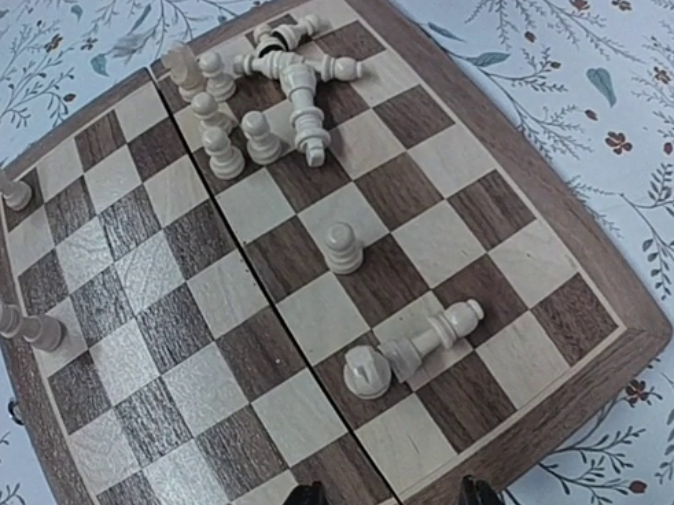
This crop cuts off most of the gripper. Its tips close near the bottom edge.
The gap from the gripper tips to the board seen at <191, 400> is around 117 mm.
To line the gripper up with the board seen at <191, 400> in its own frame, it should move 81 mm to the left and 40 mm down.
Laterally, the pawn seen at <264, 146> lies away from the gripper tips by 55 mm to the left.
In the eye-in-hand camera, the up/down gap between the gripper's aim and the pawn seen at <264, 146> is 49 mm up.
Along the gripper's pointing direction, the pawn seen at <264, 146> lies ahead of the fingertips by 145 mm.
